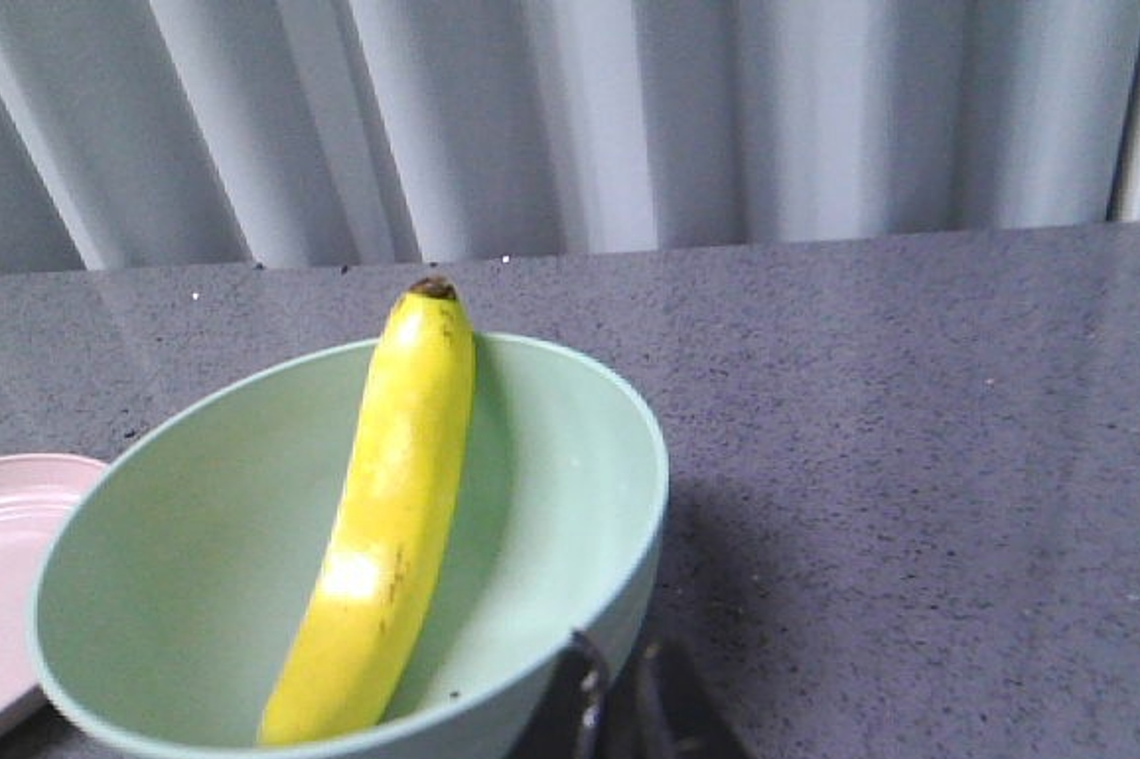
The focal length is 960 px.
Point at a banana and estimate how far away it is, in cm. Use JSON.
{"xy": [356, 635], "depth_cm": 31.6}
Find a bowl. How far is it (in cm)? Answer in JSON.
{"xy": [176, 576], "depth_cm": 33.9}
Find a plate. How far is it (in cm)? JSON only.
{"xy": [22, 493], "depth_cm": 47.8}
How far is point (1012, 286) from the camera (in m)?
0.538
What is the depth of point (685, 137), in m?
0.599
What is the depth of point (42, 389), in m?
0.594
